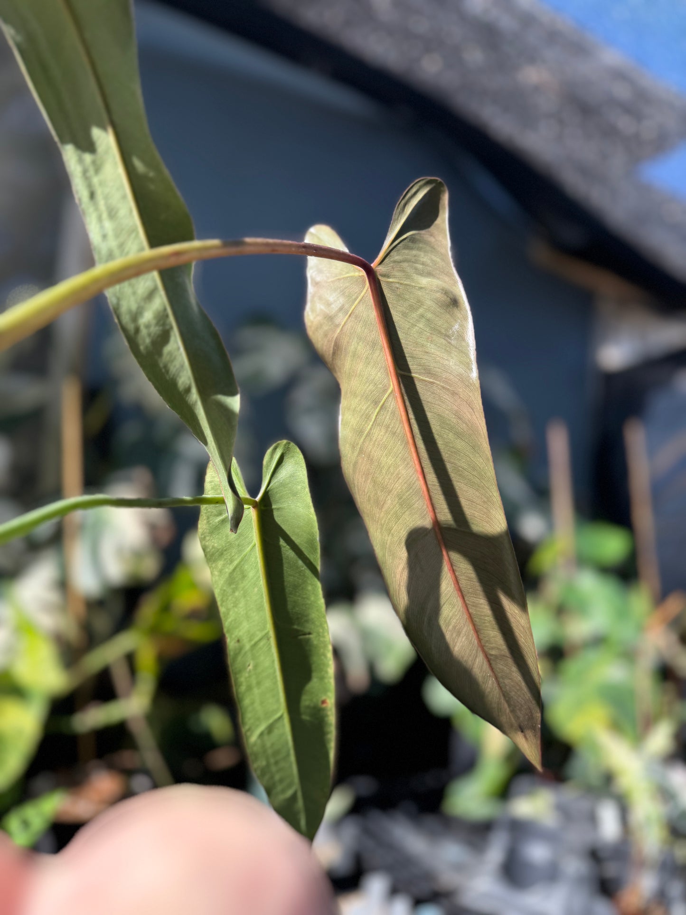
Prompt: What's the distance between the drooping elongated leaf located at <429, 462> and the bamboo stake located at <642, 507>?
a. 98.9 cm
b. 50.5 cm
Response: a

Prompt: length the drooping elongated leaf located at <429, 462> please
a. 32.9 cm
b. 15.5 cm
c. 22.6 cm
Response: b

